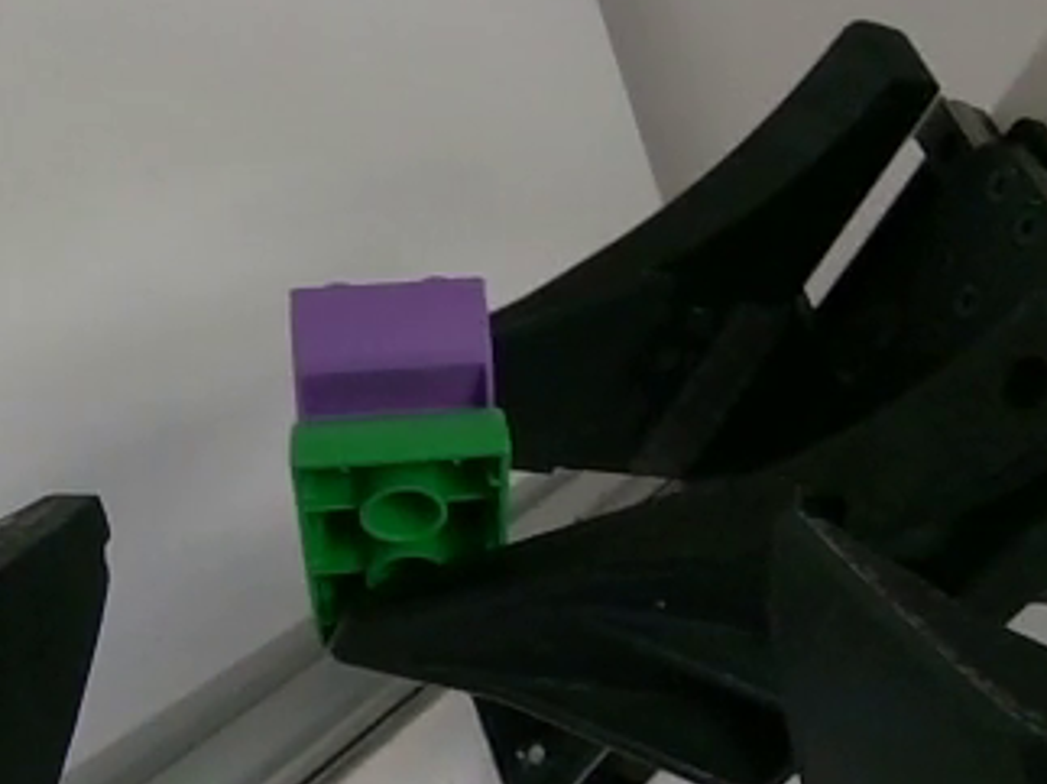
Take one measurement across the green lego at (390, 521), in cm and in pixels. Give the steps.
True span: about 3.2 cm
Opposite edges: (304, 528), (507, 512)
Apparent span = sqrt((507 - 304)^2 + (528 - 512)^2) = 204 px
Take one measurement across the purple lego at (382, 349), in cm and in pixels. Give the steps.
True span: about 3.1 cm
Opposite edges: (292, 355), (490, 342)
Apparent span = sqrt((490 - 292)^2 + (355 - 342)^2) = 198 px
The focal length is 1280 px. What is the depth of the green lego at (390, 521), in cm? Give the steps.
Depth = focal length * true span / apparent span = 1280 * 3.2 / 204 = 20.1 cm
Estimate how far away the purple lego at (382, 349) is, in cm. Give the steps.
Depth = focal length * true span / apparent span = 1280 * 3.1 / 198 = 20.0 cm
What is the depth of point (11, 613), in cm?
12.1
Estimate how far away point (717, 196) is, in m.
0.227
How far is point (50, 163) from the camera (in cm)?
47.8
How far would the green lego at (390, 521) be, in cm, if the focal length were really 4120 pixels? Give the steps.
Depth = focal length * true span / apparent span = 4120 * 3.2 / 204 = 64.6 cm
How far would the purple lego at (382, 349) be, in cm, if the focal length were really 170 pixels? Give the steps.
Depth = focal length * true span / apparent span = 170 * 3.1 / 198 = 2.7 cm
